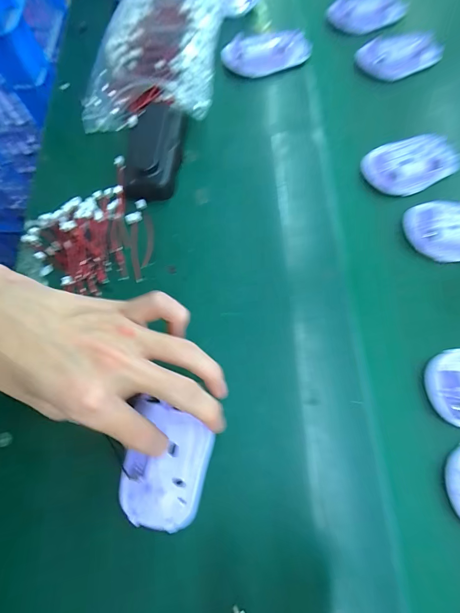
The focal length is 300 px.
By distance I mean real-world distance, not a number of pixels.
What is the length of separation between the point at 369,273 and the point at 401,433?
14.7 centimetres

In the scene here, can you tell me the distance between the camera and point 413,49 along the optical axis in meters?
0.336

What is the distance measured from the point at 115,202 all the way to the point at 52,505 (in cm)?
26.2

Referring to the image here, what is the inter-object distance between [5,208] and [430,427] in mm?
765

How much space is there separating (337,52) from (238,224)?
0.842 ft

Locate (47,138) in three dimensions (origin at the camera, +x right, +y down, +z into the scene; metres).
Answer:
(-0.231, -0.214, 0.383)

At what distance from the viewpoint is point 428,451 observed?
246 mm

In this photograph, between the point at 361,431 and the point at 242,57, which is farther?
the point at 242,57

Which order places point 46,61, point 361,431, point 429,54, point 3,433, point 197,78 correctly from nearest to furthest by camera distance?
point 3,433
point 361,431
point 197,78
point 429,54
point 46,61

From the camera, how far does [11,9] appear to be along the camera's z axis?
31.7 cm

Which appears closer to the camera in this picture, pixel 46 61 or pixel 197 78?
pixel 197 78

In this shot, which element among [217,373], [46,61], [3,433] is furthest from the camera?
[46,61]

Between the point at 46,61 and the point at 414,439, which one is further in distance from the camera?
the point at 46,61

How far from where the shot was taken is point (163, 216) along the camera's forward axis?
294mm

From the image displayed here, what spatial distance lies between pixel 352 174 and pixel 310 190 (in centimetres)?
5.3

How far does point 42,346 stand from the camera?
0.537 feet

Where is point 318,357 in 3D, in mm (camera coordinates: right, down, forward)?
(89, 52, 304)

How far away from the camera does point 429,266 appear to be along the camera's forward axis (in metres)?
0.284

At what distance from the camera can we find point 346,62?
352mm

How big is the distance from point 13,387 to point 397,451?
0.291m

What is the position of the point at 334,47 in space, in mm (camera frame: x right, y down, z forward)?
(124, -307, 358)

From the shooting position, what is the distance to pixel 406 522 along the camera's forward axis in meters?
0.237

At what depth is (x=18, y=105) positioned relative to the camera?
403 mm
